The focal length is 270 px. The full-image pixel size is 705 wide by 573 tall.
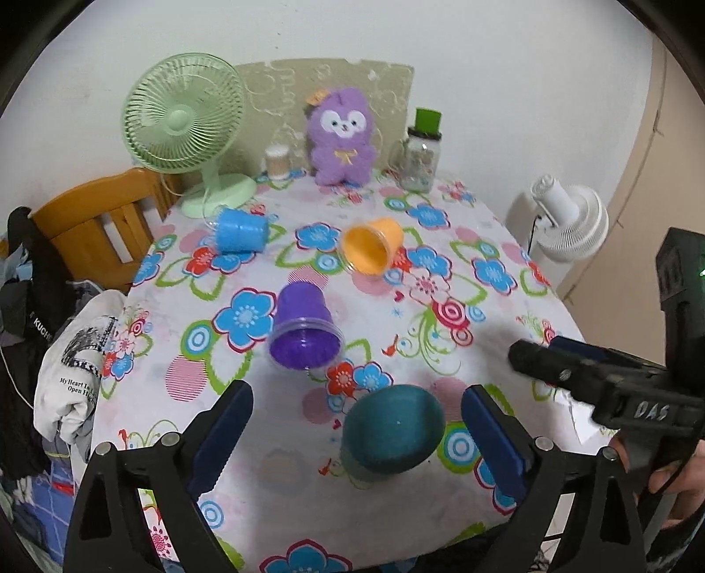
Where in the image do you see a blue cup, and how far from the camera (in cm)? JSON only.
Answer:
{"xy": [240, 229], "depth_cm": 34.8}

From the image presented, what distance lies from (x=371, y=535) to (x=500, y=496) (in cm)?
13.2

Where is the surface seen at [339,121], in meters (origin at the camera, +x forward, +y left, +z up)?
(0.455, 0.032, 0.375)

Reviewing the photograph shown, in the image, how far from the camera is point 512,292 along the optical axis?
0.371 metres

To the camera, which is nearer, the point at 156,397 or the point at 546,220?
the point at 156,397

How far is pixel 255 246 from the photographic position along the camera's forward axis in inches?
14.53

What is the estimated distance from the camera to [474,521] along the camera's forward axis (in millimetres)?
178

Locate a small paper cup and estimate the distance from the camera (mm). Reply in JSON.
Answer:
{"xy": [278, 161], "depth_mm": 521}

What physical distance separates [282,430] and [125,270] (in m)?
0.792

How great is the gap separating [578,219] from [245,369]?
904 mm

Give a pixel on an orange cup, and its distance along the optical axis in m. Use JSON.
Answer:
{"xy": [372, 247], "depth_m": 0.376}

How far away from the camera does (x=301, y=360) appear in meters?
0.276

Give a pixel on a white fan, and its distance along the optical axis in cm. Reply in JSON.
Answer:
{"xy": [569, 216], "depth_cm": 58.5}

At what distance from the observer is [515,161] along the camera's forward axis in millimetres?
653

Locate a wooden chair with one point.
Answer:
(101, 221)

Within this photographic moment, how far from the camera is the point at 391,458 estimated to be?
0.131 meters

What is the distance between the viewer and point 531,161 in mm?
654

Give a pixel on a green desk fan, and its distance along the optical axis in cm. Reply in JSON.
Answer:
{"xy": [185, 119], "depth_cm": 26.9}

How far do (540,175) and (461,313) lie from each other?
0.776 meters

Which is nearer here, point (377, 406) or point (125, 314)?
point (377, 406)

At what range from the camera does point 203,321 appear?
0.999ft

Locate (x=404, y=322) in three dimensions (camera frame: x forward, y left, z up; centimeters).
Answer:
(32.4, -6.0, -1.8)

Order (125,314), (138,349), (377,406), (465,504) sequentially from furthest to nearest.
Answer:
(125,314) > (138,349) > (465,504) > (377,406)
